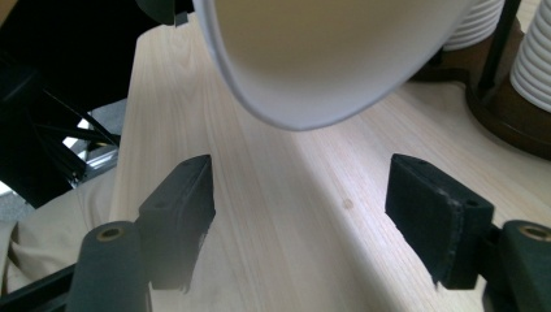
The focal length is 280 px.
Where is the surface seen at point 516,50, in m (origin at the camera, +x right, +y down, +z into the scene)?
(0.159, -0.069, 0.184)

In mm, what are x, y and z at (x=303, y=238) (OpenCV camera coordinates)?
(15, 44, 149)

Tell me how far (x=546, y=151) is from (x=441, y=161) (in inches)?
1.80

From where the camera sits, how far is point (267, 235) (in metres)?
0.15

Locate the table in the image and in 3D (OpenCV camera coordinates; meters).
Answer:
(272, 247), at (-0.001, 0.049, 0.150)

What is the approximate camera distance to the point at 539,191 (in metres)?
0.14

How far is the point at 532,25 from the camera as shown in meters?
0.15

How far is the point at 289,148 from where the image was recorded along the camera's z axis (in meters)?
0.19

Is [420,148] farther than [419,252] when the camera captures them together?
Yes

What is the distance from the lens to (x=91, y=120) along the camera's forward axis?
4.239ft

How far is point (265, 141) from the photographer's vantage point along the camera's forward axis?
0.674ft

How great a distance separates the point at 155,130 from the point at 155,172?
0.177ft

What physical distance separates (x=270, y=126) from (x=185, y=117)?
0.09m

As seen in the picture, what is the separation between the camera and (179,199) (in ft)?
0.23

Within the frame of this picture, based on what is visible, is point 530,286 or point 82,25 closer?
point 530,286

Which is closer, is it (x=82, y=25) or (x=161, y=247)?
(x=161, y=247)

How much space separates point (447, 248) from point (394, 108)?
0.14m

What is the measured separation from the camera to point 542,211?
12.9 cm
